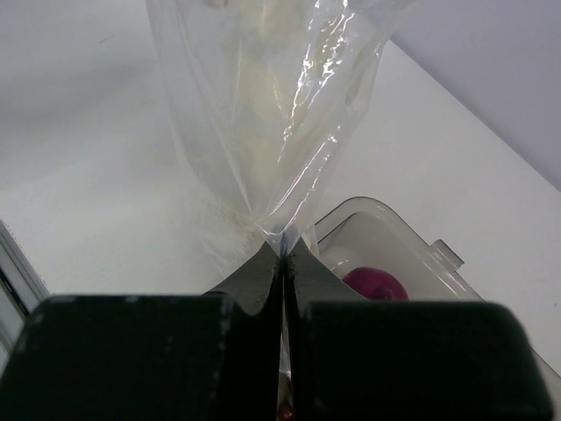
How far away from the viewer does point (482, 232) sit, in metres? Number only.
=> 0.502
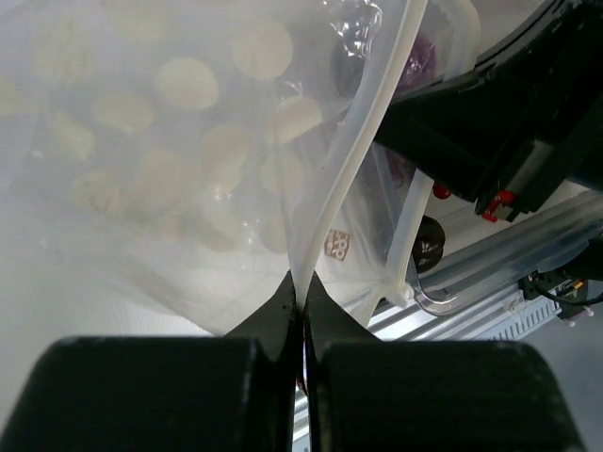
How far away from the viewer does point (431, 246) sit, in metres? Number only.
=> 0.371
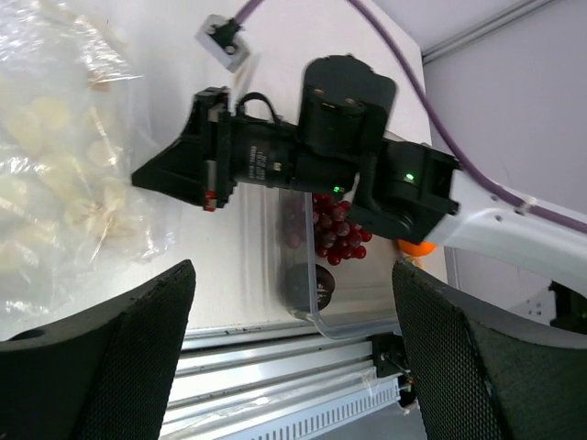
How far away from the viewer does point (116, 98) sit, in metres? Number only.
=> 0.363
